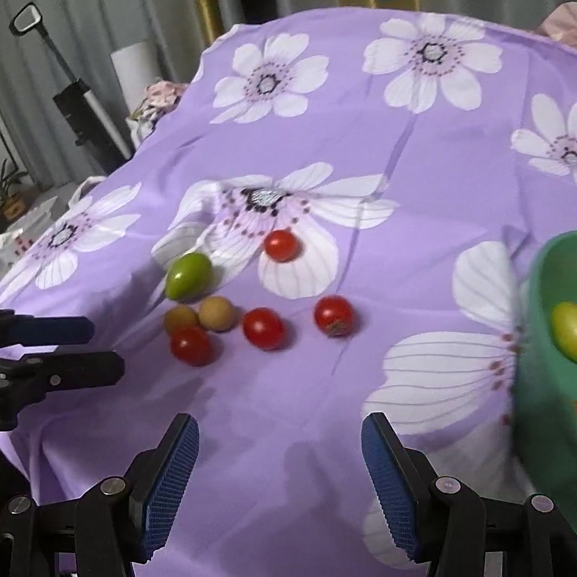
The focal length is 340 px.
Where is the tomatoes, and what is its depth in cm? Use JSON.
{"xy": [263, 329], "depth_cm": 20.4}
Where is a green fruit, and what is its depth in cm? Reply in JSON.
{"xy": [575, 331], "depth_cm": 15.4}
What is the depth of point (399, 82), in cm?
41.7
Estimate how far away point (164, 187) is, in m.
0.390
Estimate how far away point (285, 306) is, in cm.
23.8
